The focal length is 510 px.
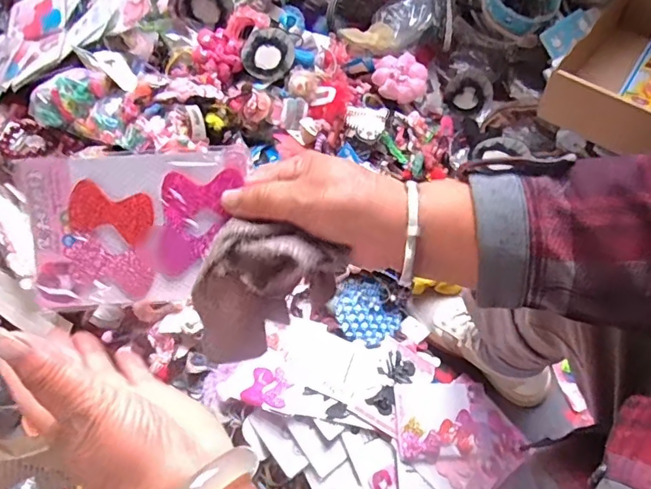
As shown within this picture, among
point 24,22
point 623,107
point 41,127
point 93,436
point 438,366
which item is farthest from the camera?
point 24,22

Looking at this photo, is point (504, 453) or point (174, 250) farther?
point (504, 453)

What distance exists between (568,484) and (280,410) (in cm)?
40.6

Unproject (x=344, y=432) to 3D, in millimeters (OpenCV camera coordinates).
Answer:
(26, 257, 698)

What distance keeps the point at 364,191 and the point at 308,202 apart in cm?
3.4

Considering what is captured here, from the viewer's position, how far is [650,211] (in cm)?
28.3

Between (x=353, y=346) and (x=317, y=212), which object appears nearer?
(x=317, y=212)

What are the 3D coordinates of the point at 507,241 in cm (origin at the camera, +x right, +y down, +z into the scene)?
(10.4, -0.2, 29.1)

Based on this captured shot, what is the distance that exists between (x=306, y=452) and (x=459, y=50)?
0.861 meters

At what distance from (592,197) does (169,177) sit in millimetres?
255

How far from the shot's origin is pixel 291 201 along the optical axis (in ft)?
1.010

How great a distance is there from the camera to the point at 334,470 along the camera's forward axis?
688mm

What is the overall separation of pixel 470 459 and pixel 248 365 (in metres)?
0.334

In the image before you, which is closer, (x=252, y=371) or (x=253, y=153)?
(x=252, y=371)

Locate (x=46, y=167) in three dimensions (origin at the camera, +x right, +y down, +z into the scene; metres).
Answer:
(-0.176, -0.049, 0.321)

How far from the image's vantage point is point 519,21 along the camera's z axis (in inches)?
36.00

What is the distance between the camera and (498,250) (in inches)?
11.55

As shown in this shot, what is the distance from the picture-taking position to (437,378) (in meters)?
0.776

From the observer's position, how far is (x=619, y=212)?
0.939ft

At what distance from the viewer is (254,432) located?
0.687 metres

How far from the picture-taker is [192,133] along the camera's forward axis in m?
0.825

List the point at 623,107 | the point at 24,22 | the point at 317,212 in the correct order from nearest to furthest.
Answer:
the point at 317,212 < the point at 623,107 < the point at 24,22

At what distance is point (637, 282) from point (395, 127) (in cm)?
69.1
